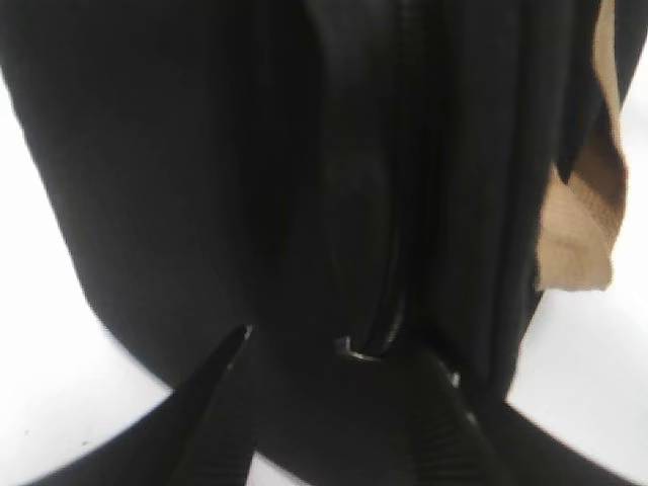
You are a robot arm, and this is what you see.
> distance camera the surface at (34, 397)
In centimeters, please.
Approximately 21.1 cm.
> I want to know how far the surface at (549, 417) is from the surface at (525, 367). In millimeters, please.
Approximately 22 mm.
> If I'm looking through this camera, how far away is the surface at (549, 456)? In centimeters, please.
Approximately 6.9 cm.
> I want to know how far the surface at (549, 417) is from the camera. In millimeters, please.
Approximately 208 mm.
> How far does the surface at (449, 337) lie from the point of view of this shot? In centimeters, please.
Approximately 11.7 cm.
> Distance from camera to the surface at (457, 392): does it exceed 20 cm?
No.
